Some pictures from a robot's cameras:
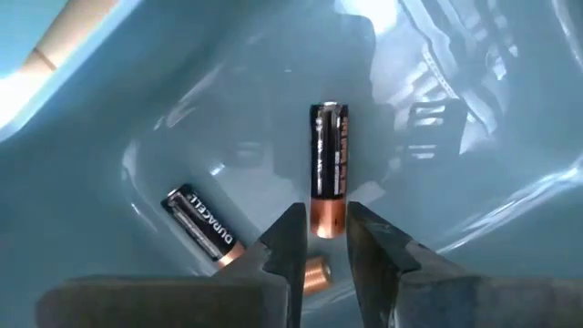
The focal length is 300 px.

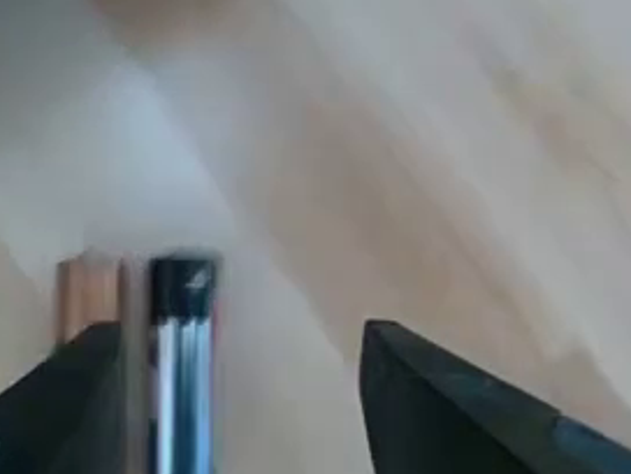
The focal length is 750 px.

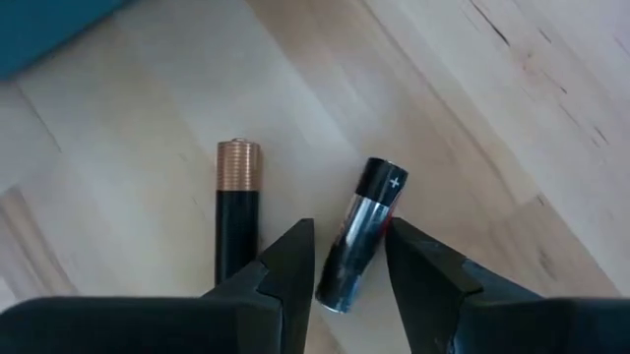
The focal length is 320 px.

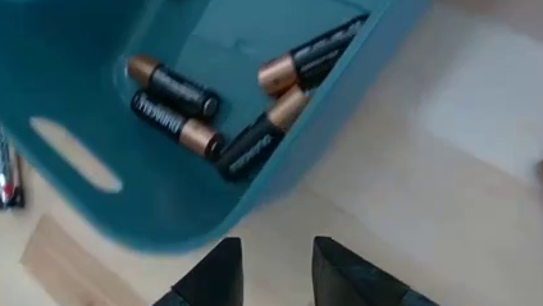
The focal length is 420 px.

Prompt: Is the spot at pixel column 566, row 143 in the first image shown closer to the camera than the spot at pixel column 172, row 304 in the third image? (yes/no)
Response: No.

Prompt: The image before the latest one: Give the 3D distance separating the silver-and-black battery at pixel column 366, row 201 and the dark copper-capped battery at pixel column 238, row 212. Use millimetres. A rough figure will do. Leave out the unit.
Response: 41

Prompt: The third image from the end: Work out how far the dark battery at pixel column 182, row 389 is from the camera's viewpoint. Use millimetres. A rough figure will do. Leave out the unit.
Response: 146

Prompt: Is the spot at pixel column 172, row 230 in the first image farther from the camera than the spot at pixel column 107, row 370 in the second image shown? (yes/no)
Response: Yes.

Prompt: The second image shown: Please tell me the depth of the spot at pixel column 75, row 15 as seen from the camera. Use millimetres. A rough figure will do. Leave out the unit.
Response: 155

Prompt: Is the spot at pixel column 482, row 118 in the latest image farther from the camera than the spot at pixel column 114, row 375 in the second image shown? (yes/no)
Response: Yes.

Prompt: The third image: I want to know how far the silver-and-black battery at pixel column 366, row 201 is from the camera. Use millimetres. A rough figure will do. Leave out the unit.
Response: 102

